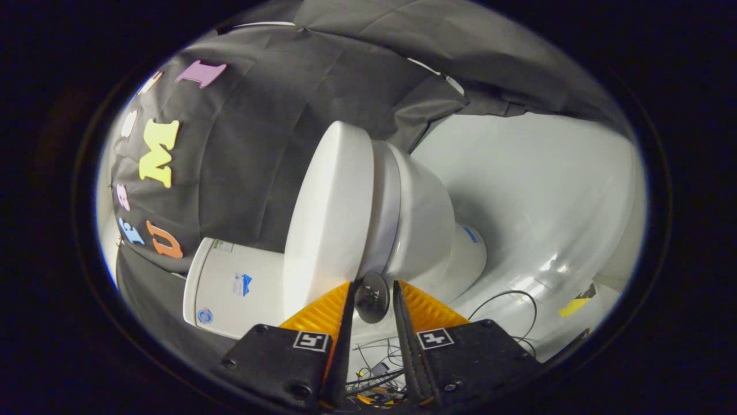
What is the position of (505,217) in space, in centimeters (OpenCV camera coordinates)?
(39.1, 2.5, 44.7)

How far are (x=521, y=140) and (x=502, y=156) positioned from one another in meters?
0.111

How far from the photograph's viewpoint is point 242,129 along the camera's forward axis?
0.604 meters

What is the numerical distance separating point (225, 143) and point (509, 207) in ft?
3.812

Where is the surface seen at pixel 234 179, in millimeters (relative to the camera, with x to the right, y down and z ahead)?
(-692, -175, 717)

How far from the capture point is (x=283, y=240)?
1037mm

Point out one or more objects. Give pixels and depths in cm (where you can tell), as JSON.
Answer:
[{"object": "tank", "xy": [231, 285], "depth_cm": 33.4}, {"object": "thin black cable", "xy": [535, 310]}, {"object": "small dark round knob", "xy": [371, 296]}, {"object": "white floor", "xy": [547, 190]}, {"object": "seat", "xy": [384, 201], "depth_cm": 16.4}, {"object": "bowl", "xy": [429, 231]}]

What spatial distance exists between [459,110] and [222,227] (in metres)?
1.509

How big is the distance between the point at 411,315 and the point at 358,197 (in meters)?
0.107

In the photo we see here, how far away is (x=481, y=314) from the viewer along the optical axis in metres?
0.360

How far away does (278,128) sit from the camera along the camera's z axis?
69.6 cm

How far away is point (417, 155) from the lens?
0.965 m

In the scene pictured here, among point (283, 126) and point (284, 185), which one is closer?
point (283, 126)

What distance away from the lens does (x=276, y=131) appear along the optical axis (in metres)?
0.699

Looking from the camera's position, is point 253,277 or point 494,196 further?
point 494,196

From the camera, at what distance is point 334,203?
0.468ft

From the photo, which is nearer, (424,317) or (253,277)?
(424,317)

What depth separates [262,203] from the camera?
860mm
